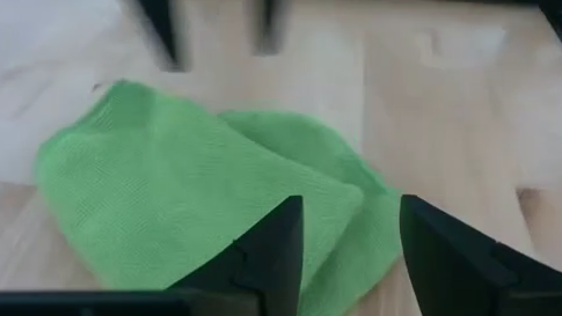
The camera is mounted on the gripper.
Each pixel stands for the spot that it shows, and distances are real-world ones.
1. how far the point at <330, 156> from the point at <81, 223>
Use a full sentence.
A string stretched from the point at <330, 156> to the point at <81, 223> would measure 13.3 cm.
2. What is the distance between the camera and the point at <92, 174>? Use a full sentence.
The point at <92, 174> sits 20.9 cm from the camera.
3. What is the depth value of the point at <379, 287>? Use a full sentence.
The point at <379, 287> lies at roughly 18.0 cm from the camera.
